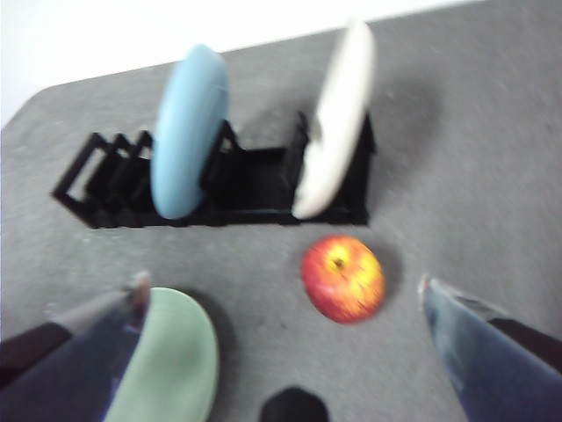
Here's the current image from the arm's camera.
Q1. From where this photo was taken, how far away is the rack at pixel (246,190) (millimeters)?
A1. 509

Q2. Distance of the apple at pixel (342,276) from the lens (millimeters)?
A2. 325

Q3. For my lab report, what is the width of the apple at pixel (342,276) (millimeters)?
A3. 66

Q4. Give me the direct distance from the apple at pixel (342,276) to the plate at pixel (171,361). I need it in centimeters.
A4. 20.4

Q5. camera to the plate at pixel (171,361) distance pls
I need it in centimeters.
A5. 40.0

